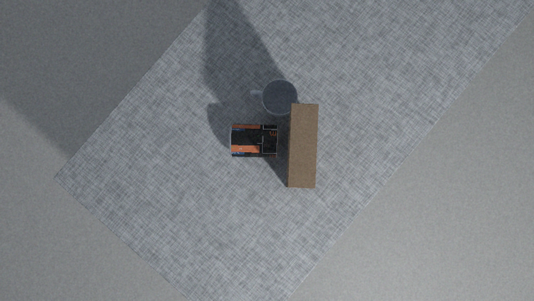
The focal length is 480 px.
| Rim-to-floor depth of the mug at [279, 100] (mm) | 79 |
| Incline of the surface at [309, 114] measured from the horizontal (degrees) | 0 |
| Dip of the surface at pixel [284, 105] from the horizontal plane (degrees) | 0 |
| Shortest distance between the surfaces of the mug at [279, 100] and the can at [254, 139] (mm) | 18 |
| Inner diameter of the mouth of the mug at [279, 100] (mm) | 76 |
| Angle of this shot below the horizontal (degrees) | 85 |
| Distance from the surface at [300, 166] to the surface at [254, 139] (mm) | 194 |
